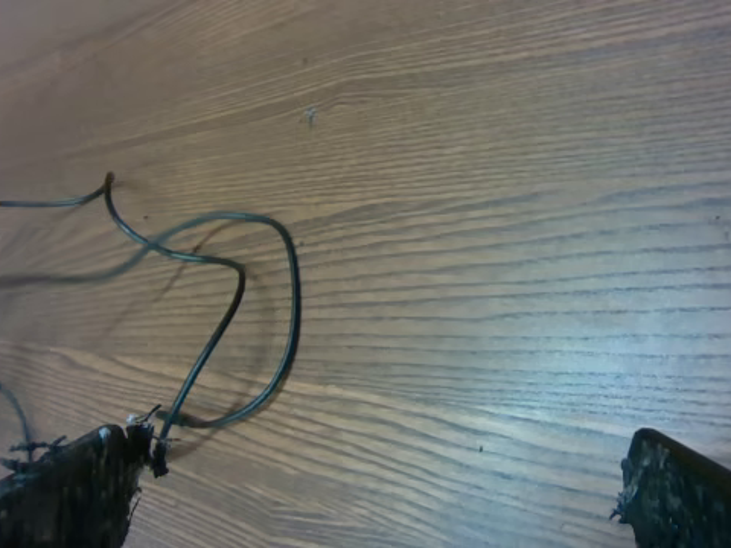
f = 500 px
Input: Which one is more distant from the lens: point (x=204, y=341) or point (x=462, y=181)?
Output: point (x=204, y=341)
Input: Who is nearer to the camera, point (x=565, y=239) or point (x=258, y=114)?
Output: point (x=565, y=239)
Input: Depth order question: does point (x=564, y=224) come after point (x=157, y=361) going away from the camera?
Output: No.
Input: Estimate how far from the lens point (x=133, y=375) is. I need it in centimetres. Number only.
Output: 40.2
